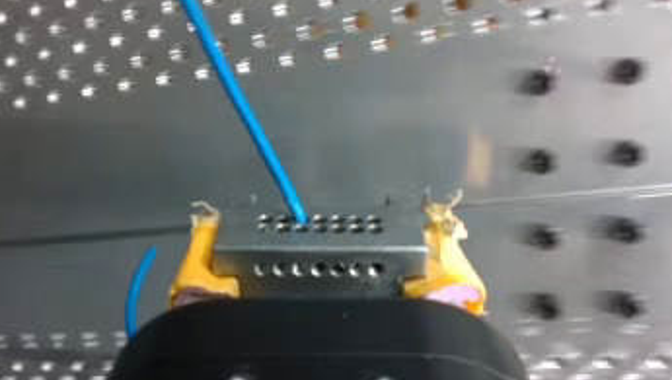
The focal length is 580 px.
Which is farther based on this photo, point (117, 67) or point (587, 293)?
point (117, 67)

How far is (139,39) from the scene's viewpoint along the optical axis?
0.280 m

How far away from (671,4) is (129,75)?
0.764 ft

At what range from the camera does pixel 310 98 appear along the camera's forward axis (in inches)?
10.44

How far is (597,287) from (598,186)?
4.4cm

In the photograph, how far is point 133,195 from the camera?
0.966 ft

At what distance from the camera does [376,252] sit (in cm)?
12.4

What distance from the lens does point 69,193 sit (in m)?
0.303

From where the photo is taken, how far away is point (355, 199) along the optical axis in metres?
0.268

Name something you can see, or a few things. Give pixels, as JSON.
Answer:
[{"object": "blue cable", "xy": [240, 100]}, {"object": "connector", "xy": [316, 250]}]

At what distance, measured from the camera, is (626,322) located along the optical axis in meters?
0.251

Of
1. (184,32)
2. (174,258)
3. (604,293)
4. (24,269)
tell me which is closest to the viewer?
(604,293)

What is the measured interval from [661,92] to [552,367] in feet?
0.405

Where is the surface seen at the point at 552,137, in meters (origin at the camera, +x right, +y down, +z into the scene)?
(0.089, -0.021, 0.245)

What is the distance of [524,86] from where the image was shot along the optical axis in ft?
0.800

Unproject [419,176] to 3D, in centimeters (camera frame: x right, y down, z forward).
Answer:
(3.7, -0.6, 26.0)

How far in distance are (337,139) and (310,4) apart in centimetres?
5.9

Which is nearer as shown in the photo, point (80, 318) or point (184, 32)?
point (184, 32)
